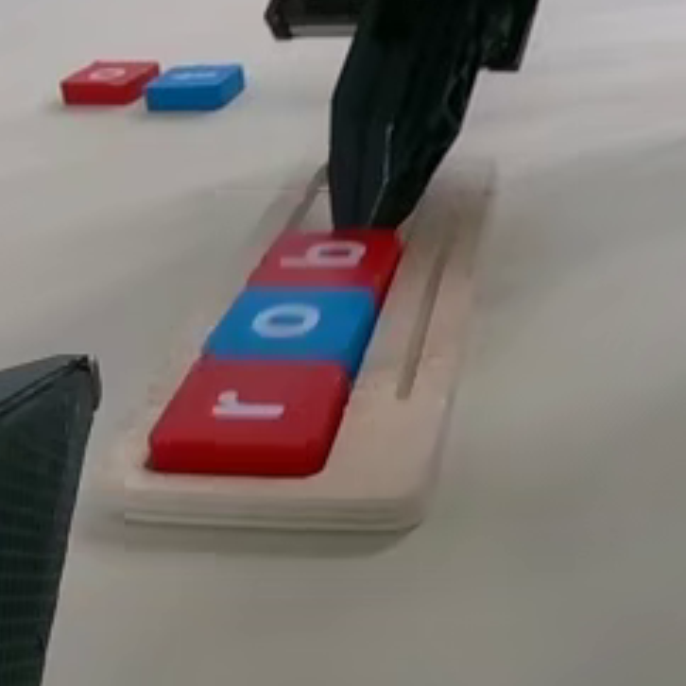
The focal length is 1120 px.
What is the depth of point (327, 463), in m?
0.19
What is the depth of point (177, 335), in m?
0.24
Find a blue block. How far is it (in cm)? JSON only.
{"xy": [273, 324], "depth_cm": 22.3}
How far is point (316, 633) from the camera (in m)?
0.16
